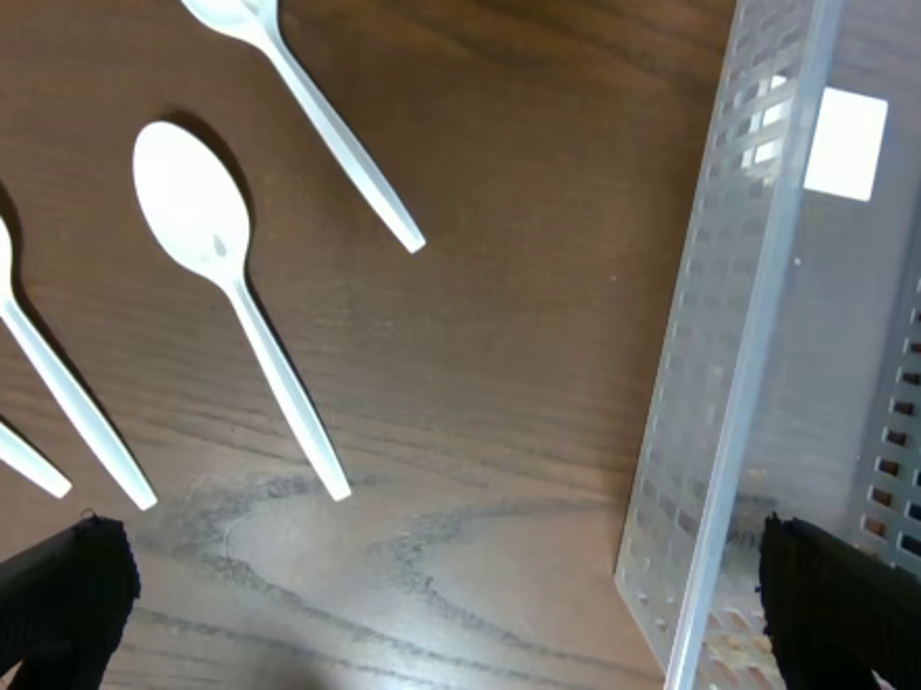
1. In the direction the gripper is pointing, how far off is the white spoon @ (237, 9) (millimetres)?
approx. 219 mm
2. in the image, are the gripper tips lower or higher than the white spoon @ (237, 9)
lower
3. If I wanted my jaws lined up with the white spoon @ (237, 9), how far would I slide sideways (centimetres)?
left 7.9 cm
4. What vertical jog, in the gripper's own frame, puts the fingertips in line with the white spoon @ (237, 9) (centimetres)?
up 6.5 cm
